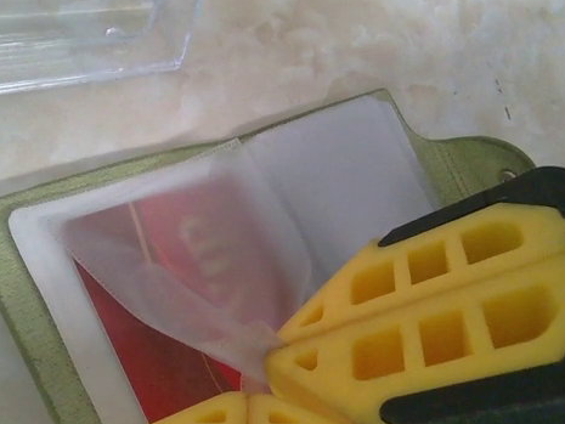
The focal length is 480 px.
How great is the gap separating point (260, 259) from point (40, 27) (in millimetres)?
94

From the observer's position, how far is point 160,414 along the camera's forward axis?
11.7cm

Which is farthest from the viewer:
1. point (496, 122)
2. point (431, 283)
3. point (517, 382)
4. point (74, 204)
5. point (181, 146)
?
point (496, 122)

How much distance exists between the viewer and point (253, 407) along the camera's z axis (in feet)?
0.266

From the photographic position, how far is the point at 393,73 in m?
0.205

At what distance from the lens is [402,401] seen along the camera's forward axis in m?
0.072

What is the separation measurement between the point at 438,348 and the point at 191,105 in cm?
10.7

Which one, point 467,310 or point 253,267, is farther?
point 253,267

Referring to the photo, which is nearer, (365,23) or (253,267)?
(253,267)

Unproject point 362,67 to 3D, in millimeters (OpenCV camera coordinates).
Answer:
(32, -57, 197)

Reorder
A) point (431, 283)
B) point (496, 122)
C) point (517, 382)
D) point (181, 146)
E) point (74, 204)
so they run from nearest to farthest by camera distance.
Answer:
point (517, 382) < point (431, 283) < point (74, 204) < point (181, 146) < point (496, 122)

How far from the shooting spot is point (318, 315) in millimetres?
103

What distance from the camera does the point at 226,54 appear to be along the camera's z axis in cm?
16.7

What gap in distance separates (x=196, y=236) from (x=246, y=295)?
23mm

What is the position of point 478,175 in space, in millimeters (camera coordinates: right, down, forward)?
(80, -15, 204)

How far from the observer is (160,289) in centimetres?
12.6

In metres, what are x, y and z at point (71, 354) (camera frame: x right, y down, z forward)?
(-0.052, 0.035, 0.111)

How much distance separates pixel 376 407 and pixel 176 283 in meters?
0.071

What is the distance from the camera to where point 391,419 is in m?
0.070

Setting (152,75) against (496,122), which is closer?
(152,75)

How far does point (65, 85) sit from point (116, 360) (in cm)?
7.9

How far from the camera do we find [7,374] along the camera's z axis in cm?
10.7
